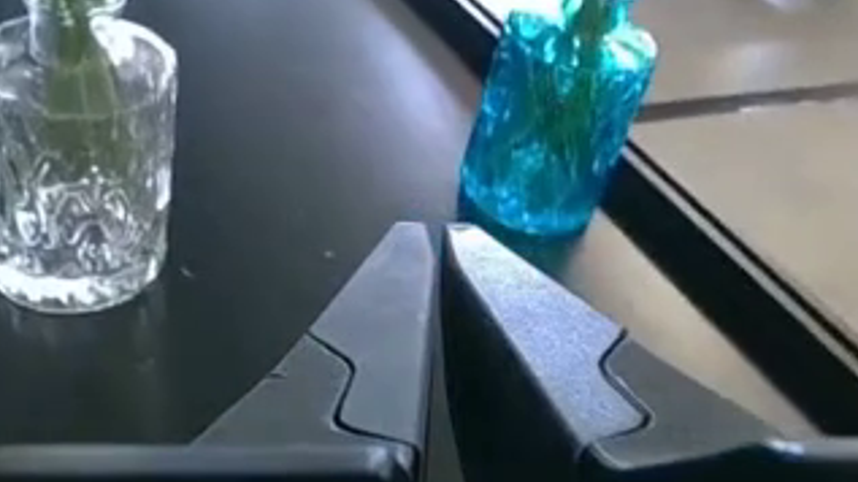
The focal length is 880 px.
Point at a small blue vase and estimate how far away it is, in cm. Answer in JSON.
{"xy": [569, 77], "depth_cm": 34.1}
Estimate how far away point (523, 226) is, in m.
0.370
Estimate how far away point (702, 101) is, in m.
2.255
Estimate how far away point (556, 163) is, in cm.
35.6
